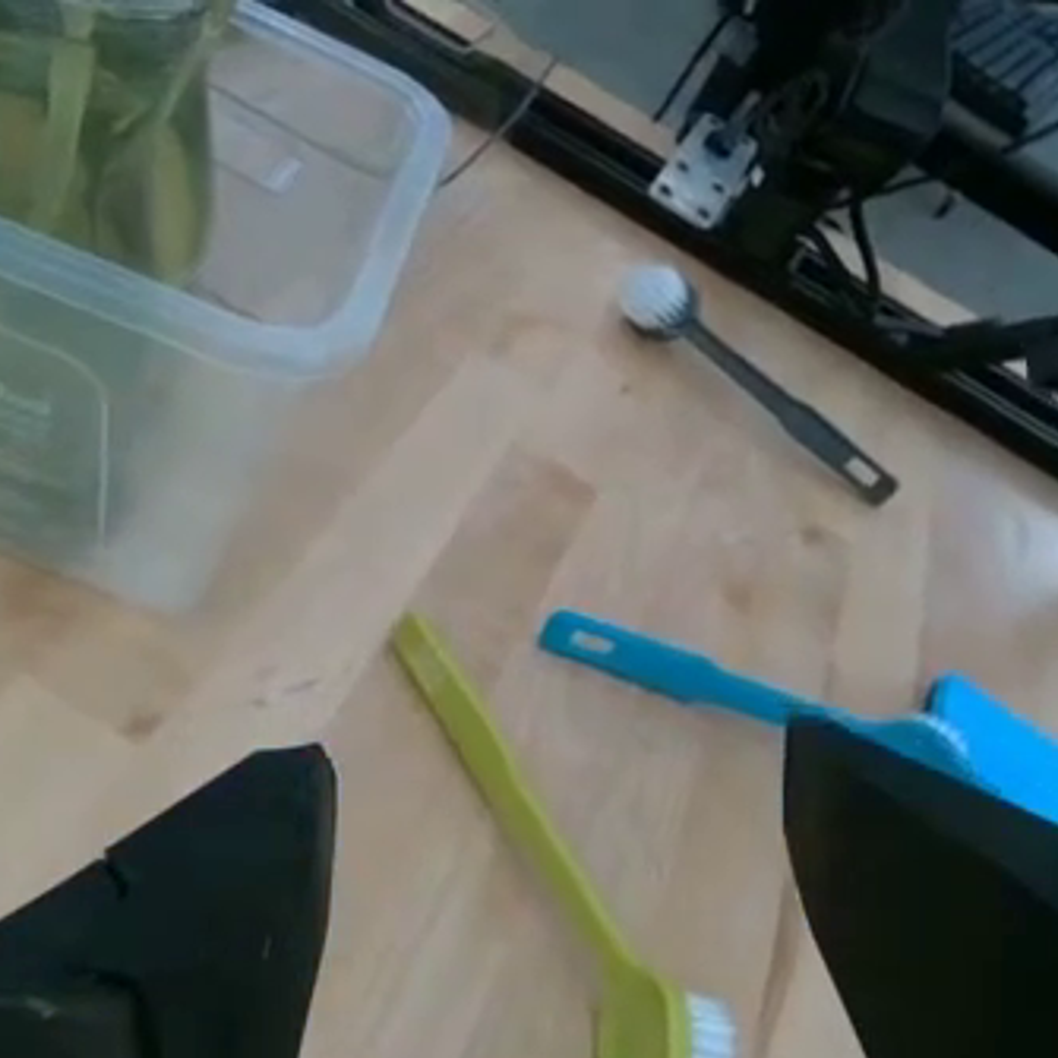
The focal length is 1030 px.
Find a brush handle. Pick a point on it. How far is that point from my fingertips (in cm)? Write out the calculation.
Where the fingertips would meet: pixel (548, 756), depth ≈ 11.0 cm
Brush handle: pixel (427, 661), depth ≈ 39.3 cm
Ahead = object depth − fingertip depth = 39.3 − 11.0 = 28.3 cm
Right of the fingertips ≈ -2.0 cm
Down from the fingertips ≈ 1.3 cm
Straight-line distance = √(ahead² + right² + down²) = √(28.3² + (-2.0)² + 1.3²) = 28.4 cm
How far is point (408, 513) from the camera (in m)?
0.454
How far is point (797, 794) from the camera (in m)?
0.102
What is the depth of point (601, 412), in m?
0.556
